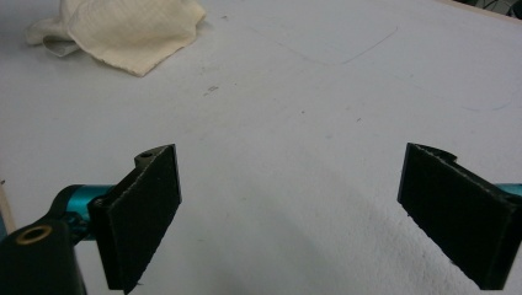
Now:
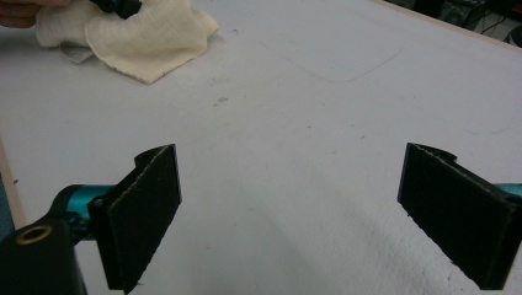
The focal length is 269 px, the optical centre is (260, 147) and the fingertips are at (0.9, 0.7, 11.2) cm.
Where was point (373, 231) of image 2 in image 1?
[371, 216]
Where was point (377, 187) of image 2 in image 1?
[374, 170]
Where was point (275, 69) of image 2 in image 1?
[266, 54]
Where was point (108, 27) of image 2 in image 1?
[92, 15]
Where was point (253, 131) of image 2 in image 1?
[245, 119]
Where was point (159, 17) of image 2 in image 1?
[146, 1]
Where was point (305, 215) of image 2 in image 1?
[301, 202]
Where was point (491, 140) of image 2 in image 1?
[493, 117]
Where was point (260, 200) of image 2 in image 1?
[253, 189]
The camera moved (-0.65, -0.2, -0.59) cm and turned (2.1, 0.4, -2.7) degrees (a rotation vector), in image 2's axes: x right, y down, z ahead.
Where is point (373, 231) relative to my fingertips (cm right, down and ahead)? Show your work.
In image 1: (371, 216)
Lens distortion: small
With the camera's turn undone = (371, 216) rotated by (-2.1, -0.4, 2.7) degrees = (366, 232)
Shift in x = 366 - 373 = -7 px, too small to triangulate
Estimated depth ≈ 16.2 cm
Right of the camera = (x - centre x) * depth / focal length = (373 - 260) * 16.2 / 269 = 6.8 cm
Down from the camera = (y - centre y) * depth / focal length = (231 - 147) * 16.2 / 269 = 5.1 cm
From the fingertips = (right, down, depth) - fingertips = (6.8, 5.1, 16.2) - (0.9, 0.7, 11.2) = (5.9, 4.4, 5.0) cm
Between the fingers? no
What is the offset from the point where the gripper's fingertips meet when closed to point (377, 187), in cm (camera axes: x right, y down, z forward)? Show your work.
In image 1: (374, 170)
Lens distortion: small
With the camera's turn undone = (374, 170) rotated by (-2.1, -0.4, 2.7) degrees = (371, 185)
Shift in x = 371 - 377 = -6 px, too small to triangulate
Estimated depth ≈ 18.4 cm
Right of the camera = (x - centre x) * depth / focal length = (377 - 260) * 18.4 / 269 = 8.0 cm
Down from the camera = (y - centre y) * depth / focal length = (187 - 147) * 18.4 / 269 = 2.7 cm
From the fingertips = (right, down, depth) - fingertips = (8.0, 2.7, 18.4) - (0.9, 0.7, 11.2) = (7.1, 2.0, 7.2) cm
Between the fingers? no
